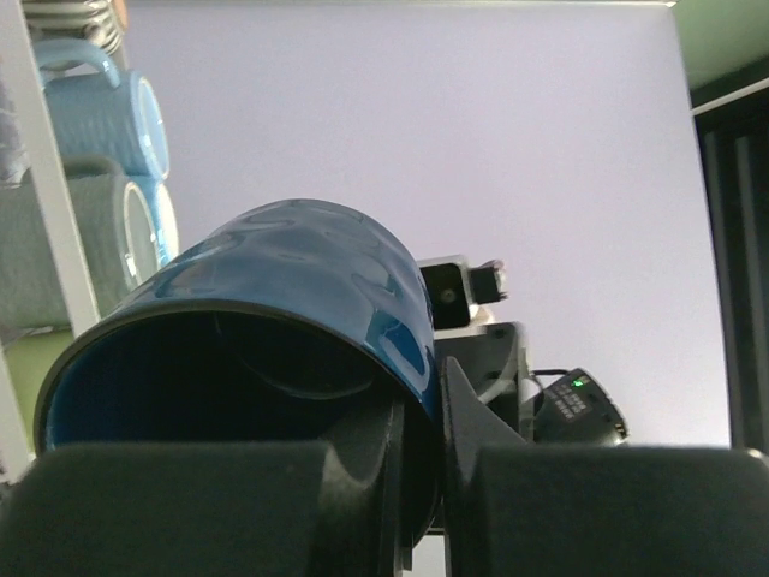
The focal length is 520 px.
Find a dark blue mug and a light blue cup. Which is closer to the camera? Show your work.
Dark blue mug: at (208, 373), depth ≈ 15.7 cm
Light blue cup: at (102, 105), depth ≈ 41.9 cm
Comparison: 15.7 < 41.9
Closer: dark blue mug
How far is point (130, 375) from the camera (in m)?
0.13
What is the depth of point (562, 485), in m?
0.03
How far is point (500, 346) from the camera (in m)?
0.26
